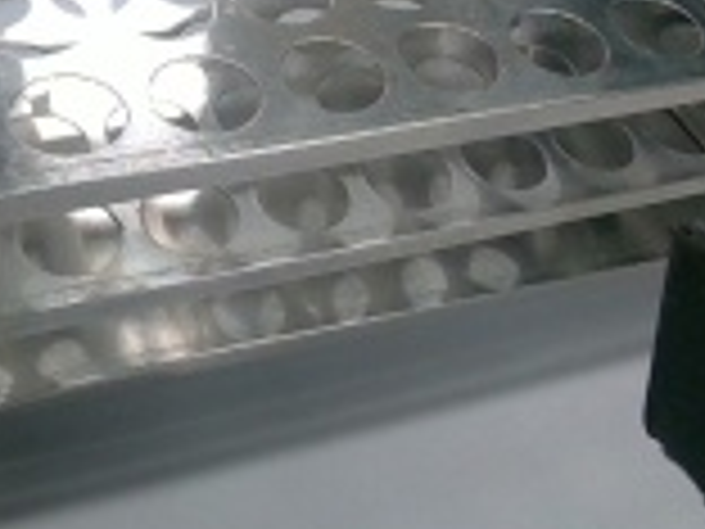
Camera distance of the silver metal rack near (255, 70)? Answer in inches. 6.6 in
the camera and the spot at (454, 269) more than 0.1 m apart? yes
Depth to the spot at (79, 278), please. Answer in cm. 17.0 cm
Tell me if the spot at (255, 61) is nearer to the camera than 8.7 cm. no
